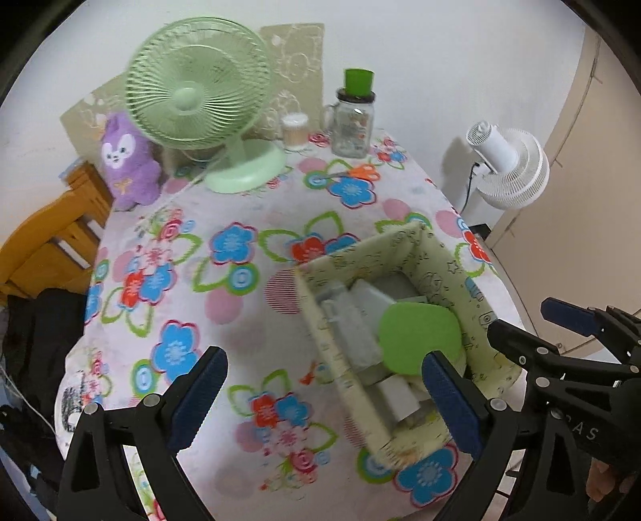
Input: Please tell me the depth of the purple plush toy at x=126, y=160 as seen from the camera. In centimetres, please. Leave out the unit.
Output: 31.8
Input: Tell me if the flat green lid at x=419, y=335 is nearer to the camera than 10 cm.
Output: no
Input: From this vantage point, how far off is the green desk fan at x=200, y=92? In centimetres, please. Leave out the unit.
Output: 20.4
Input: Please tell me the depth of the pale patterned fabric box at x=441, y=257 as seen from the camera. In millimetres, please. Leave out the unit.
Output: 234
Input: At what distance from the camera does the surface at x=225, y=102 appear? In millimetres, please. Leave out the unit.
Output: 232
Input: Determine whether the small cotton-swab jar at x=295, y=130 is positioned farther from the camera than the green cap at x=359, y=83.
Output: yes
